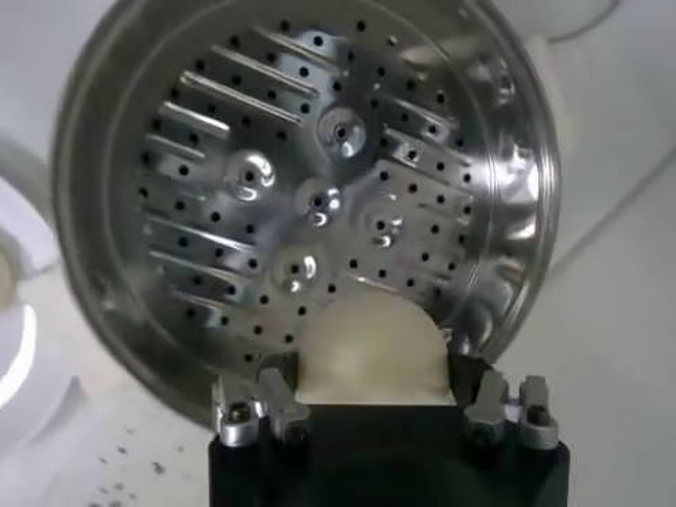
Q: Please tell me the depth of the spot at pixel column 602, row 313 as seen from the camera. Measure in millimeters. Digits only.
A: 531
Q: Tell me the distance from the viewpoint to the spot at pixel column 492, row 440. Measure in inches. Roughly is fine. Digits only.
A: 6
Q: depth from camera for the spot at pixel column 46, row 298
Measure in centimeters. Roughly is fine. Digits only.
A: 42
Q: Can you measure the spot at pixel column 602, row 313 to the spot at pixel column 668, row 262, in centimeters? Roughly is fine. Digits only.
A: 10
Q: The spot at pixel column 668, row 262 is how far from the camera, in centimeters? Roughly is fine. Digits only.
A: 52
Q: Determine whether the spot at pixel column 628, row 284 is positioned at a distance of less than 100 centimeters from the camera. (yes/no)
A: Yes
